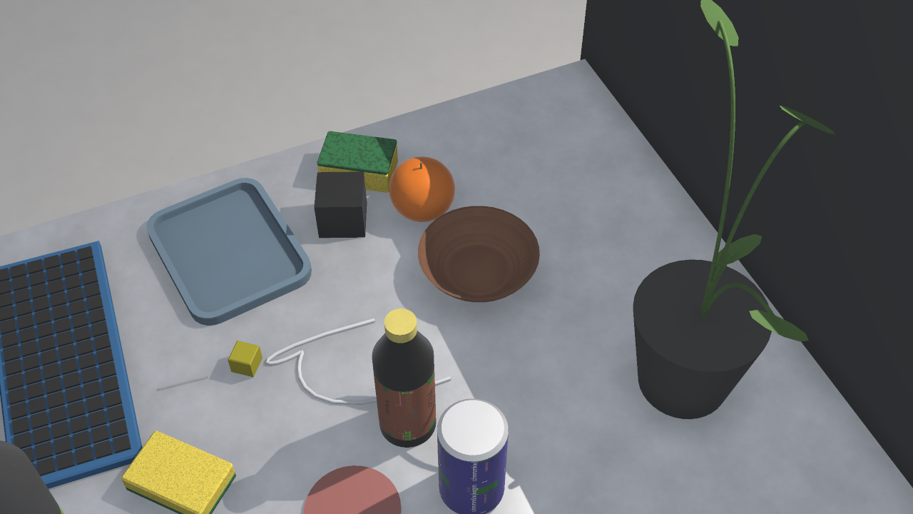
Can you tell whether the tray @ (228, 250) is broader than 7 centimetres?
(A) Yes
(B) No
A
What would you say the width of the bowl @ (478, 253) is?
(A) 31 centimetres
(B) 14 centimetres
B
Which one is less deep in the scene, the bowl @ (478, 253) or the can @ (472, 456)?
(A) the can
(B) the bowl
A
